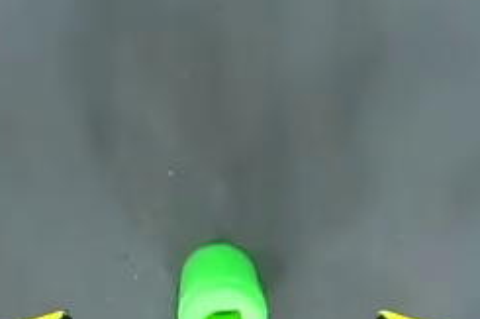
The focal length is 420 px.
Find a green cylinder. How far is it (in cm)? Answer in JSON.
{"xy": [220, 310], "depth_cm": 10.1}
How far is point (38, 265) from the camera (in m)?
0.147
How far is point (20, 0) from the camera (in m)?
0.148
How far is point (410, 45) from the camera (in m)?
0.157
